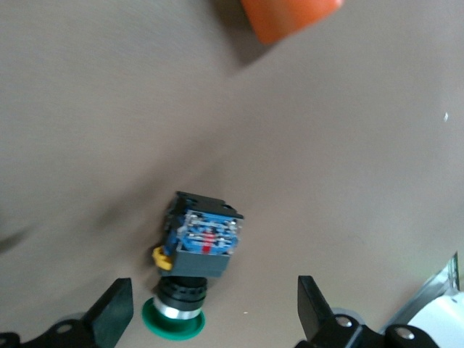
fingertip distance (the green-capped button at x=196, y=261):
0.9 in
